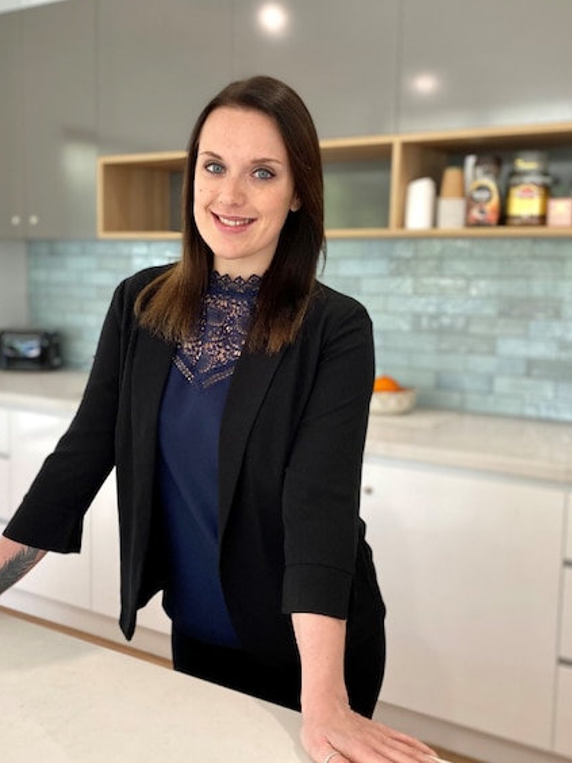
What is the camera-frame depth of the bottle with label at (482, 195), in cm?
280.3
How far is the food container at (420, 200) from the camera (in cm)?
286.7
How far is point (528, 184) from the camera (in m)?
2.758
